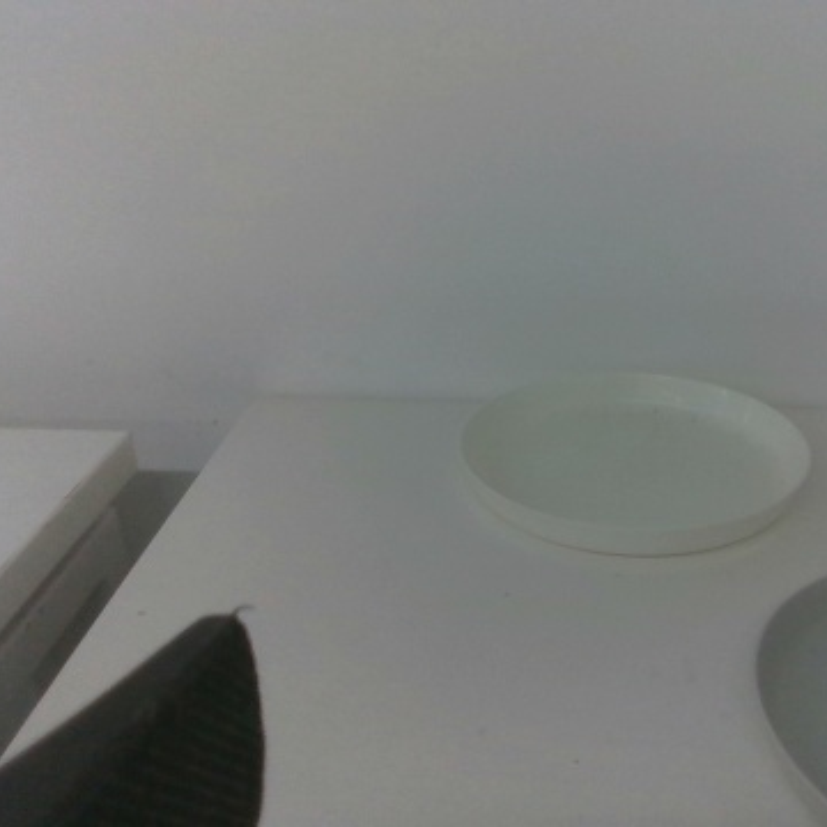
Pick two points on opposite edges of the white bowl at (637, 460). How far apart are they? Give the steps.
Physical size ≈ 17.7 cm
Opposite edges: (467, 465), (809, 465)
Size in the image = 809 − 467 = 342 px
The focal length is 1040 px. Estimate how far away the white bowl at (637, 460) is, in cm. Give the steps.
Depth = focal length × physical size / size in the image = 1040 × 17.7 / 342 = 53.8 cm
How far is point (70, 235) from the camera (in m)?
0.610
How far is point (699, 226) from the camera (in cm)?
60.0
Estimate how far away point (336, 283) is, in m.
0.616
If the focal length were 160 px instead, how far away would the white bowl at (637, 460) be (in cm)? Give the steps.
Depth = focal length × physical size / size in the image = 160 × 17.7 / 342 = 8.3 cm
